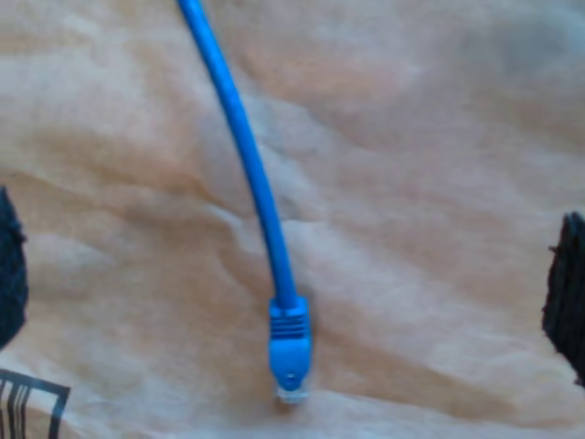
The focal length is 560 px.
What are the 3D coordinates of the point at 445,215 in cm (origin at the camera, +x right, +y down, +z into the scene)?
(5.4, -0.1, 20.6)

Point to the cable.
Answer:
[246,155]

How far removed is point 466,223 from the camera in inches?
8.09

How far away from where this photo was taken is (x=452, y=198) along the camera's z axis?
0.672 feet

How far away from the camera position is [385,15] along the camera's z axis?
0.196m

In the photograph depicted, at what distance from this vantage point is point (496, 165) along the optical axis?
201 millimetres

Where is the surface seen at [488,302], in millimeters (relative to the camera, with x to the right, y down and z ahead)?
(71, 32, 210)

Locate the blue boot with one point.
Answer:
(290, 333)

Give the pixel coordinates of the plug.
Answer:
(290, 391)

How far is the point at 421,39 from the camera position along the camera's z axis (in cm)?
19.7

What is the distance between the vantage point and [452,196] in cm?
20.5

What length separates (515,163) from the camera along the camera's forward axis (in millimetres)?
200

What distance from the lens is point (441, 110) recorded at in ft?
0.654
